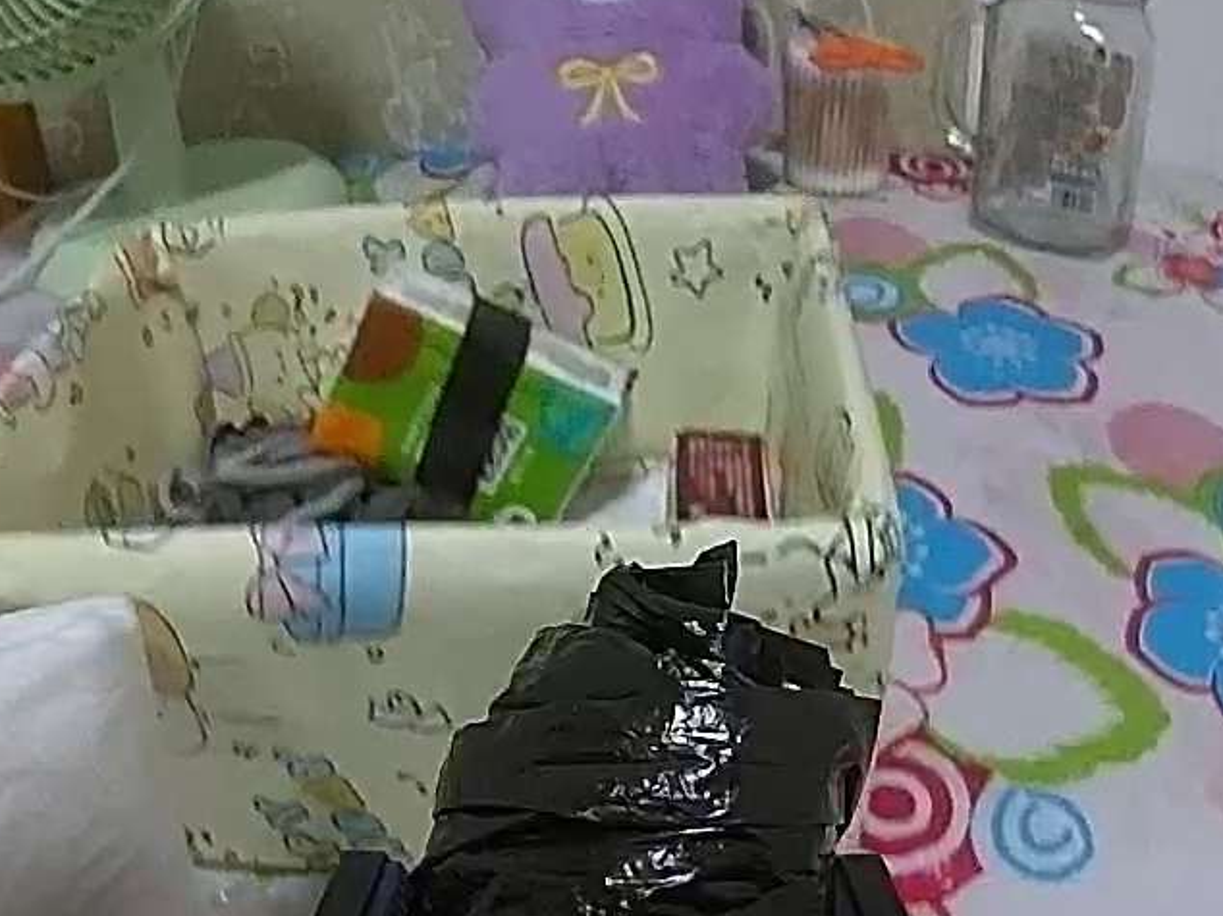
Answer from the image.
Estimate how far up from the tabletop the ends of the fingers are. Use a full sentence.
The tool tip's height over the tabletop is 10.4cm.

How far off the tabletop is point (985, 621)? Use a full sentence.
Relative to the tabletop, the height of point (985, 621) is 0.0cm.

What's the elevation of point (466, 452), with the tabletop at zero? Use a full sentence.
Relative to the tabletop, the height of point (466, 452) is 4.1cm.

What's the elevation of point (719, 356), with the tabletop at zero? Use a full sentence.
Relative to the tabletop, the height of point (719, 356) is 5.4cm.

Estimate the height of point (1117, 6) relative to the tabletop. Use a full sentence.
Relative to the tabletop, the height of point (1117, 6) is 12.0cm.

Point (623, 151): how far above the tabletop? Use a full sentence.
Relative to the tabletop, the height of point (623, 151) is 4.2cm.

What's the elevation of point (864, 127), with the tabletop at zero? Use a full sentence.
Relative to the tabletop, the height of point (864, 127) is 3.5cm.

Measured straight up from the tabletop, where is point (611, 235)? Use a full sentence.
Relative to the tabletop, the height of point (611, 235) is 8.9cm.

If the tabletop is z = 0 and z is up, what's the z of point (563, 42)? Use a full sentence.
Point (563, 42) is 8.8cm above the tabletop.

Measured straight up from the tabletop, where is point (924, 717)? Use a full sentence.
Point (924, 717) is 0.0cm above the tabletop.

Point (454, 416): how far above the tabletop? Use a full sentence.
Measured up from the tabletop, point (454, 416) is at 5.2cm.

